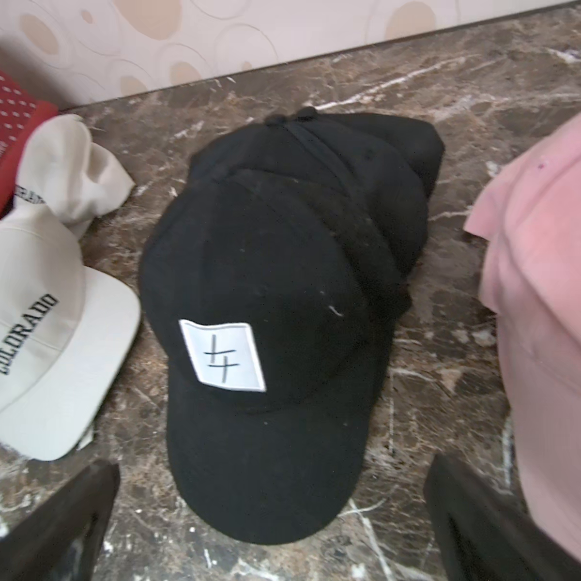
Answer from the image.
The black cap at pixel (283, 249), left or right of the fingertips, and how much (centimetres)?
0.4 centimeters right.
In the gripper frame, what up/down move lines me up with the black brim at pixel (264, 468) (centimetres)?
10.7 centimeters down.
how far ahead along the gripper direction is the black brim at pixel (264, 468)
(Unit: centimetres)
8.0 centimeters.
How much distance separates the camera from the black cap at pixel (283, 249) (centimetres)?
17.5 centimeters.
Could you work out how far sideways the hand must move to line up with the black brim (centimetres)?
0.8 centimeters left.
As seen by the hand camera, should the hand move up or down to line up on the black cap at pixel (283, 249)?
Up.
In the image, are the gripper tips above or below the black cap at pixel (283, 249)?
Below.
